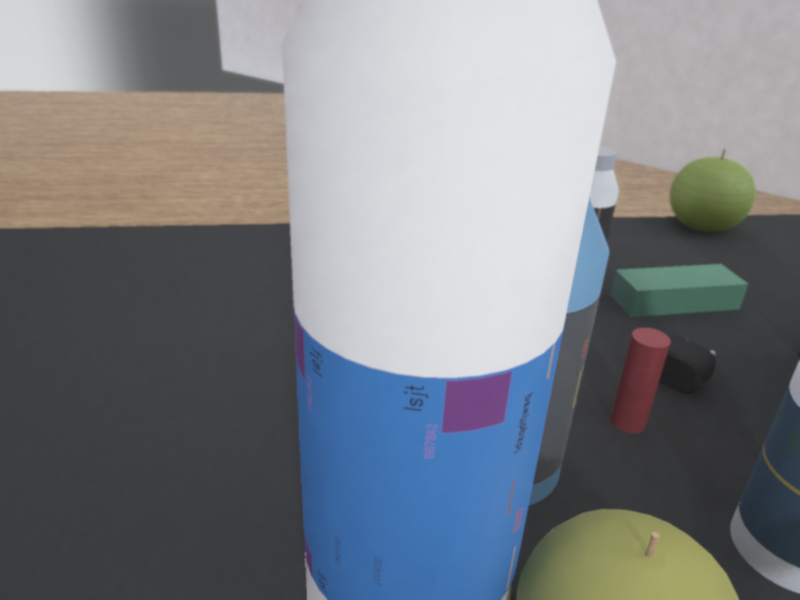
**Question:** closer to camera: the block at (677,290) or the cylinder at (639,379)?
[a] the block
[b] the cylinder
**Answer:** b

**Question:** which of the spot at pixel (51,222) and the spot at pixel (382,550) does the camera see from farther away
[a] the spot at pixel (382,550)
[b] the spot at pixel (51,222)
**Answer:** b

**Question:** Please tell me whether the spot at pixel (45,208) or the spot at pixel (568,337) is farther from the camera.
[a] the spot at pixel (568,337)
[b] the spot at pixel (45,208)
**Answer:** b

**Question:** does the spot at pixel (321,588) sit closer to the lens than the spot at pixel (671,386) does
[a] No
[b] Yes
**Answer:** b

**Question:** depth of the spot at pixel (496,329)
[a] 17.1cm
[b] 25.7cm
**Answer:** a

